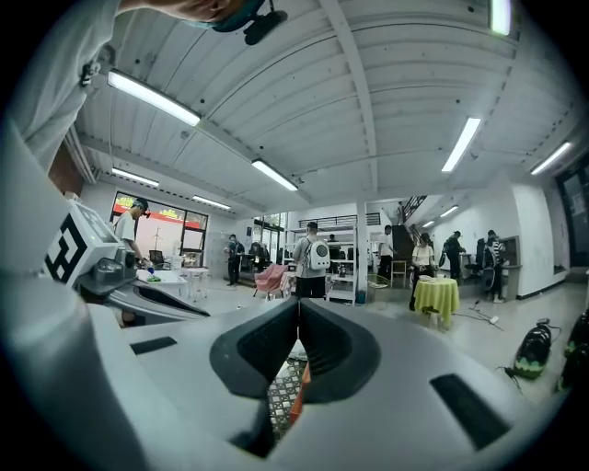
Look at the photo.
> From where the camera is, is the point at 284,276 the more distant one compared to the point at 298,213? (Y/N)
N
> Where along the depth axis is the point at 336,125, counting from the camera, in metres? A rough figure will do.
1.7 meters
> If you measured straight from the point at 336,125 to the point at 250,155 with a ruler, what would you get, in metres? A rough figure will do.
1.5 meters
